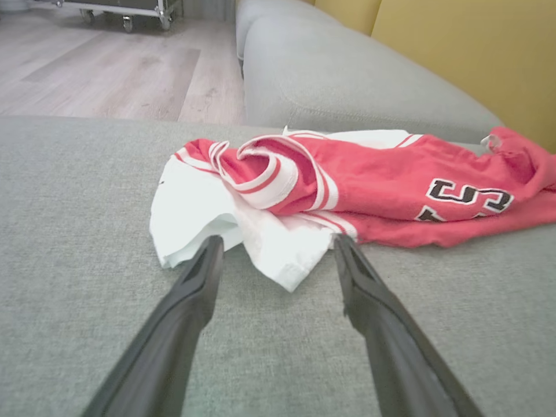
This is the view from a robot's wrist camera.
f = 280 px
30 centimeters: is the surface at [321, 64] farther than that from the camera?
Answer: yes
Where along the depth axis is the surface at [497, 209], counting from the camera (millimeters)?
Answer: It's roughly 211 millimeters from the lens.
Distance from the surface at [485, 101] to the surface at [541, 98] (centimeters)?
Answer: I'd say 15 centimeters.
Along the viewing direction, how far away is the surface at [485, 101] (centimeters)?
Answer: 75 centimeters, roughly.
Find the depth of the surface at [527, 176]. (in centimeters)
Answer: The depth is 26 centimeters.
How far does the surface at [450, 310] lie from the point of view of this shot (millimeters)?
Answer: 160 millimeters, roughly.
